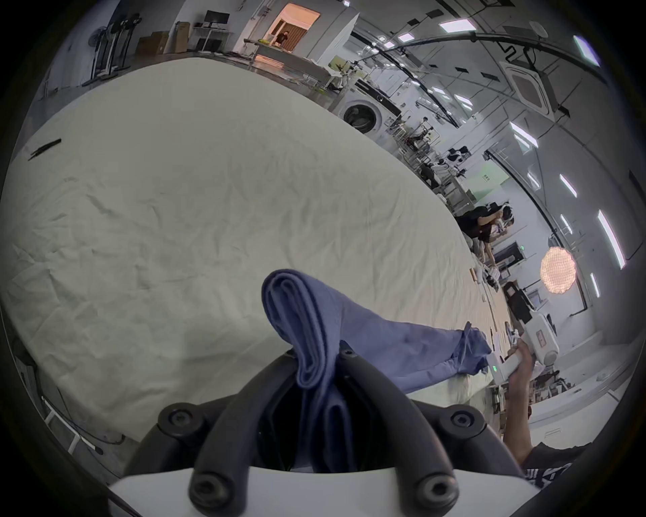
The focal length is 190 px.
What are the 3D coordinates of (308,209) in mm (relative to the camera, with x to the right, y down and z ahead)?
(-25, -83, 311)

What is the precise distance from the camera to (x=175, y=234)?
171 mm

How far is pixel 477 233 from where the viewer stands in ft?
5.743

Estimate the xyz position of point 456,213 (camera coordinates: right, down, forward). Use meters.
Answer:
(3.972, -1.373, 4.716)

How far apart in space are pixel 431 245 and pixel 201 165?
2.136ft

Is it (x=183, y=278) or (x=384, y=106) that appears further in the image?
(x=384, y=106)

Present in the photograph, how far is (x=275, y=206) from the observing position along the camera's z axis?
0.273 meters

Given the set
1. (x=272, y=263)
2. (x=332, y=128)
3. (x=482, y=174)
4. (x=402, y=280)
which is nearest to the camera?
(x=272, y=263)

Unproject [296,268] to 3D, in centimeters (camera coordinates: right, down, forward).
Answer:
(-3.6, 1.2, 24.9)

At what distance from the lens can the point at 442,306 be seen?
44.1 centimetres

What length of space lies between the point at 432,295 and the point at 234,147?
1.792ft

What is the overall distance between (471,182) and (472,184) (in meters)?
0.089

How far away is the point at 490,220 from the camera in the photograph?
1.527m

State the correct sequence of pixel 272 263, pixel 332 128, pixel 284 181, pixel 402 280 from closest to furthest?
pixel 272 263
pixel 284 181
pixel 402 280
pixel 332 128

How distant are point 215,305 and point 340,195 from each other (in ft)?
1.037

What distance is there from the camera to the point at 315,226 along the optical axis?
301mm

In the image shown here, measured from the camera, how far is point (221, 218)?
214mm

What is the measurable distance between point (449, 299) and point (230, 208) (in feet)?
1.953

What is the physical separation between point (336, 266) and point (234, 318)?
16.7cm

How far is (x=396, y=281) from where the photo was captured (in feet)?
1.190

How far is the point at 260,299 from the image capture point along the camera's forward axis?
20.2 cm

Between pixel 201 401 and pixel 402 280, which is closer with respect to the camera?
pixel 201 401
